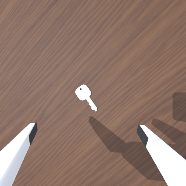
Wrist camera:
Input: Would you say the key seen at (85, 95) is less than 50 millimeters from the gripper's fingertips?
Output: no
